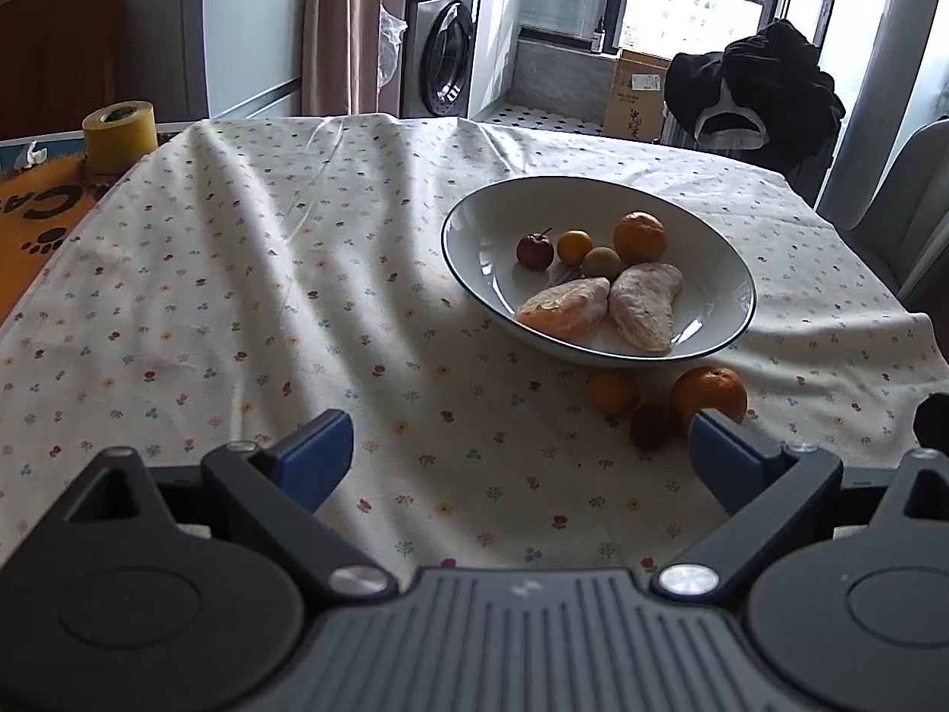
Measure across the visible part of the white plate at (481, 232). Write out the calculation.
Physical size: about 20.0 cm
Opposite edges: (446, 220), (747, 326)
Size in the image = sqrt((747 - 446)^2 + (326 - 220)^2) = 319 px
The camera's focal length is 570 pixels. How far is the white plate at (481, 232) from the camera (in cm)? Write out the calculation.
Distance = focal length * physical size / size in the image = 570 * 20.0 / 319 = 35.7 cm
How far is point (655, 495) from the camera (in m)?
0.253
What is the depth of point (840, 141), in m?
1.273
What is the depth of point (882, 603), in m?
0.048
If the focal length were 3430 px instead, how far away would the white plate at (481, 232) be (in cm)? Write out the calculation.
Distance = focal length * physical size / size in the image = 3430 * 20.0 / 319 = 215.0 cm
